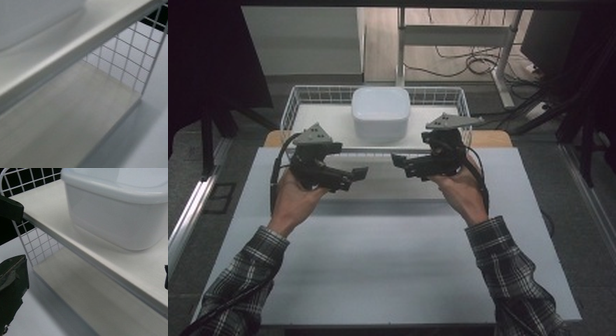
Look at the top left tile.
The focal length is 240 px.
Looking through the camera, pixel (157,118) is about 0.387 m away.
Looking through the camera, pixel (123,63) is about 0.475 m away.
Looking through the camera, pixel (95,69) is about 0.439 m away.
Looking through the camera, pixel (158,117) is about 0.389 m away.
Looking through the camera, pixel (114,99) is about 0.387 m away.
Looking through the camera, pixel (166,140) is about 0.359 m away.
